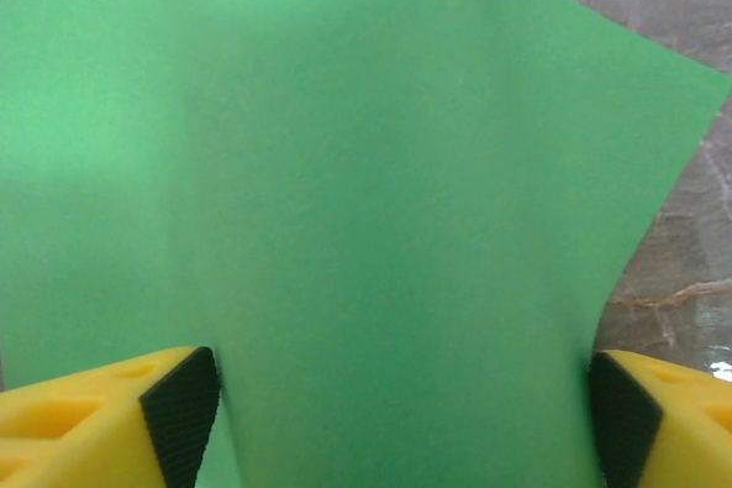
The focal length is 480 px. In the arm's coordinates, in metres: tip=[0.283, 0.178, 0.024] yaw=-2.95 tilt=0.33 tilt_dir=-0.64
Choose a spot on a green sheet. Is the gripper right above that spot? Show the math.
Green sheet: pixel (316, 141)
Where the gripper would land: (405, 361)
Offset right in the picture ≈ -0.019 m
Offset up in the picture ≈ 0.042 m
Picture right, in the arm's axes = (cos(yaw), sin(yaw)) = (cos(-2.95), sin(-2.95)) = (-0.982, -0.190)
Picture up, in the arm's axes = (-sin(yaw), cos(yaw)) = (0.190, -0.982)
Move = offset right * picture right + offset up * picture up = -0.019 * (-0.982, -0.190) + 0.042 * (0.190, -0.982) = (0.027, -0.038) m
Goal = tip + move = (0.283, 0.178) + (0.027, -0.038) = (0.310, 0.140) m
Distance to move = sqrt(0.027^2 + (-0.038)^2) = 0.047 m
Lined up (within 0.02 m)? 0.047 >= 0.02, so no
